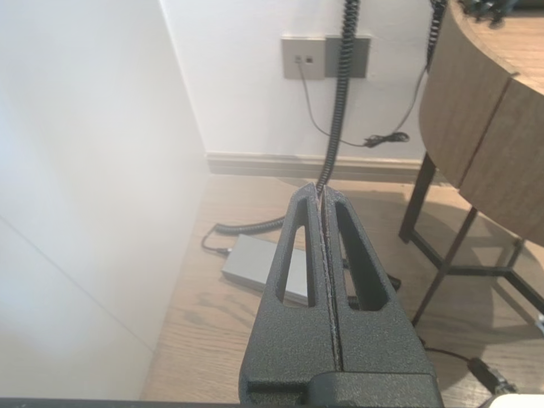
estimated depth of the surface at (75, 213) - 52 cm
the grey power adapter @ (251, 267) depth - 80 cm
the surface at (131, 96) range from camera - 64 cm
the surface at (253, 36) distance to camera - 74 cm
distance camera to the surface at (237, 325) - 78 cm
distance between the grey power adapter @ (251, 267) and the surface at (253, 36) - 47 cm
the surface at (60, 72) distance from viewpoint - 48 cm
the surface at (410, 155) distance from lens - 93 cm
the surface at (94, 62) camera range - 54 cm
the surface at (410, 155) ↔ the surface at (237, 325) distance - 59 cm
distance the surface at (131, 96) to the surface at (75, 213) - 23 cm
